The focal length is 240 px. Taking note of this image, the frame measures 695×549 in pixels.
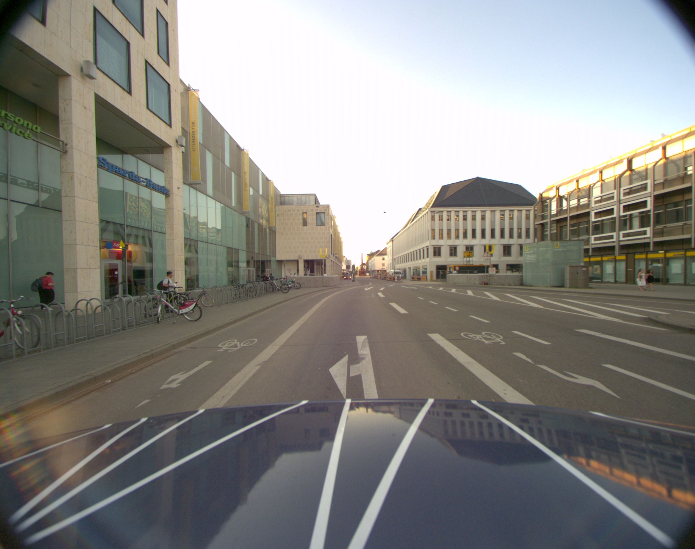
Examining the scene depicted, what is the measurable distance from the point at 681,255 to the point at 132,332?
36.8 m

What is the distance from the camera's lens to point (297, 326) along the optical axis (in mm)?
7685

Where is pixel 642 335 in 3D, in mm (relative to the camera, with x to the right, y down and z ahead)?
(6593, 1299, 5472)

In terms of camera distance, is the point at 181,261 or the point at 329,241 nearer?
the point at 181,261

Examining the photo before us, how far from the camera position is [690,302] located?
1125 cm

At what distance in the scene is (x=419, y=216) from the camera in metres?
50.5

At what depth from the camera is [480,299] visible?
12.6 meters

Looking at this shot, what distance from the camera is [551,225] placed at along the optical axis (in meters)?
31.2

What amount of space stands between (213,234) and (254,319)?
1905cm

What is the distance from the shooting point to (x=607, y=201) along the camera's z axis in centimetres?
2481

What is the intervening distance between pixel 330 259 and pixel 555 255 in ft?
103

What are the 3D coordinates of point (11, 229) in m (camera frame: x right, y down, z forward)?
(-13.74, -1.96, 9.95)

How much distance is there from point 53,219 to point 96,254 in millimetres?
4002

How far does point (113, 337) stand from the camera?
6.74 m

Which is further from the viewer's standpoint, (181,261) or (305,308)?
(181,261)

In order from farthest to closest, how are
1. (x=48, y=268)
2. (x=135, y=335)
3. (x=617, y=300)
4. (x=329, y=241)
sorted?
(x=329, y=241), (x=617, y=300), (x=48, y=268), (x=135, y=335)

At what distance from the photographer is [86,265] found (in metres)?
9.65

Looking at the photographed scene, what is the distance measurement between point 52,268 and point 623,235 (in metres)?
43.1

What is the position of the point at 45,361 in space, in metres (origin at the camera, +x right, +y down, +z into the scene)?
(-6.06, 1.69, 4.88)

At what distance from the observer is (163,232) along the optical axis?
17834mm

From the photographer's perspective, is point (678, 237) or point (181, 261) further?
point (678, 237)

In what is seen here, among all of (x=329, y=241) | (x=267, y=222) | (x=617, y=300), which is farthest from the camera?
(x=329, y=241)

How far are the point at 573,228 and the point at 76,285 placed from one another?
4322 centimetres
